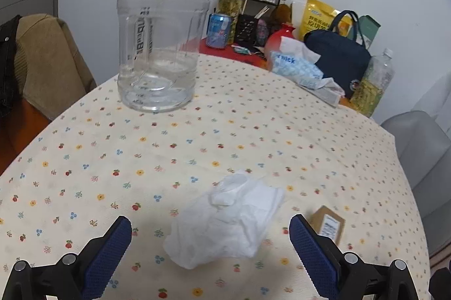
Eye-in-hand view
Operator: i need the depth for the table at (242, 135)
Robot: 26.7 cm.
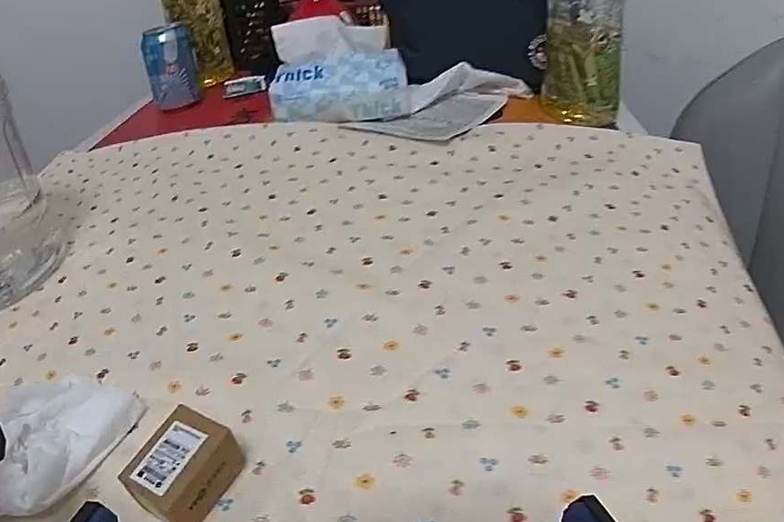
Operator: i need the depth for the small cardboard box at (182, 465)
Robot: 22.1 cm.
